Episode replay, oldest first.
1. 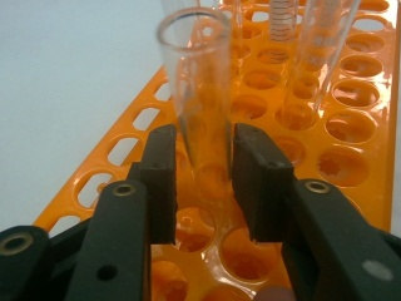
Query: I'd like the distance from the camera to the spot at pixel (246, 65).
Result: 157 mm
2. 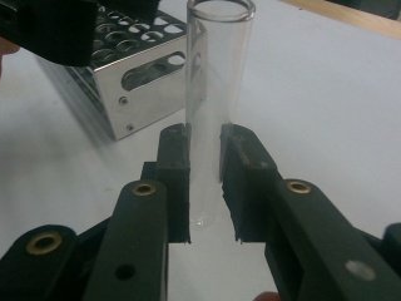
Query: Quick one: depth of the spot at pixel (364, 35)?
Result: 368 mm
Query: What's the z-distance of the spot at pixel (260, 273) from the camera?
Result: 170 mm
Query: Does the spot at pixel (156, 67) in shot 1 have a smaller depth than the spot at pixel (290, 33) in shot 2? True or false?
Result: true
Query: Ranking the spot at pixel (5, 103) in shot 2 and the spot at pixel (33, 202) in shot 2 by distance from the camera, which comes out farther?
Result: the spot at pixel (5, 103) in shot 2
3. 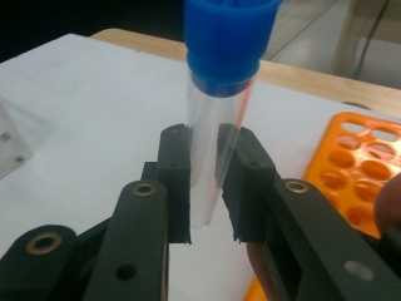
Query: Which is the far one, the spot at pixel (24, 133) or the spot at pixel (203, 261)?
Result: the spot at pixel (24, 133)
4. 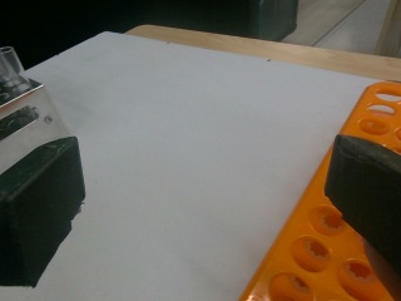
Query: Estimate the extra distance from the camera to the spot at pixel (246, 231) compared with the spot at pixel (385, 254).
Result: 128 mm
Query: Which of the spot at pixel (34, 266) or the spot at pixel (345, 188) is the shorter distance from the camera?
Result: the spot at pixel (34, 266)
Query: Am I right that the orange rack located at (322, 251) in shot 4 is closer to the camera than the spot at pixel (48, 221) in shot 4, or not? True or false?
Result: false
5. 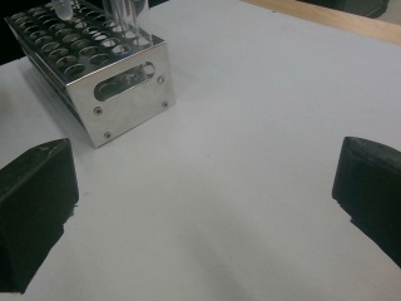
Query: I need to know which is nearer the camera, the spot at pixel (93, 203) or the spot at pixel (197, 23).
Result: the spot at pixel (93, 203)
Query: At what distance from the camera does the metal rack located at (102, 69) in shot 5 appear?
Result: 227 mm
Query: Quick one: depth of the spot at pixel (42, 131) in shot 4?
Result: 284 mm
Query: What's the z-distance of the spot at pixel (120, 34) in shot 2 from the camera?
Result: 237 mm
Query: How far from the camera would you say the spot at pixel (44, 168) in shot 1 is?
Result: 187 mm
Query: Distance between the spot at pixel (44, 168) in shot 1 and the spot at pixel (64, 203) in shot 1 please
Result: 93 mm
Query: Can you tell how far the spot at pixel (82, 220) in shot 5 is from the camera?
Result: 212 mm
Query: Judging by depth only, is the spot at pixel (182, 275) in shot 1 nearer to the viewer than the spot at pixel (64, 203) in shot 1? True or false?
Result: true
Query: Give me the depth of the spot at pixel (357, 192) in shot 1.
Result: 102 mm
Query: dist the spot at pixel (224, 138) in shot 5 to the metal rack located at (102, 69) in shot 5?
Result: 126 mm
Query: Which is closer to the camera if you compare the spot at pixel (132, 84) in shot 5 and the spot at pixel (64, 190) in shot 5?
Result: the spot at pixel (64, 190) in shot 5
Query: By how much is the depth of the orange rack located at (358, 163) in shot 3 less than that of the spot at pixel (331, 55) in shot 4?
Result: 215 mm
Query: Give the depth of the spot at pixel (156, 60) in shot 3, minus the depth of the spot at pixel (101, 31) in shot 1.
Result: 138 mm
